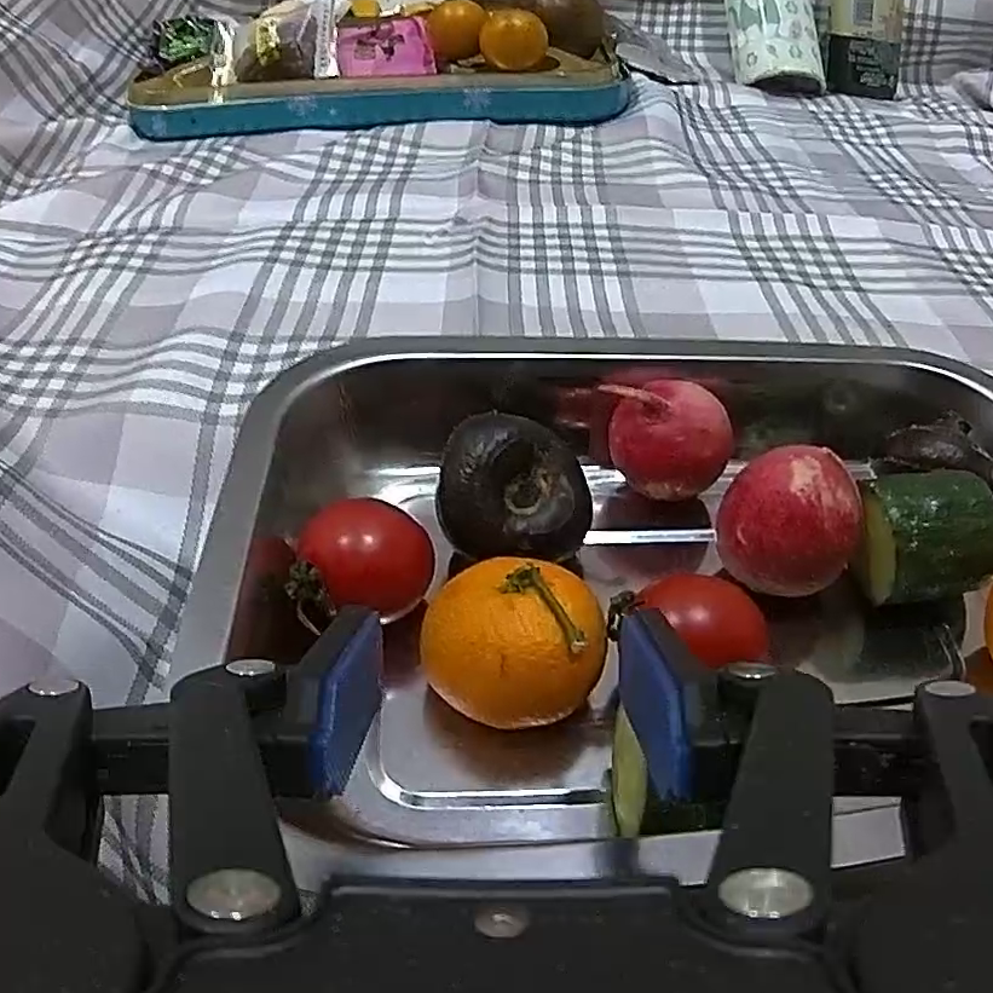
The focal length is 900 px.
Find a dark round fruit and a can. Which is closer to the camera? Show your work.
Dark round fruit: at (514, 485), depth ≈ 23.5 cm
Can: at (865, 35), depth ≈ 56.6 cm
Compare the depths: 23.5 < 56.6
Closer to the camera: dark round fruit
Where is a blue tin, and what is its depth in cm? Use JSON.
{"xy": [375, 104], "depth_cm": 47.7}
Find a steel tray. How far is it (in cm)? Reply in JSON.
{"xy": [242, 477], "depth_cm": 22.5}
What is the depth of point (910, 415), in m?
0.285
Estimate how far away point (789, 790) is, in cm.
7.4
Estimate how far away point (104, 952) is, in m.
0.049
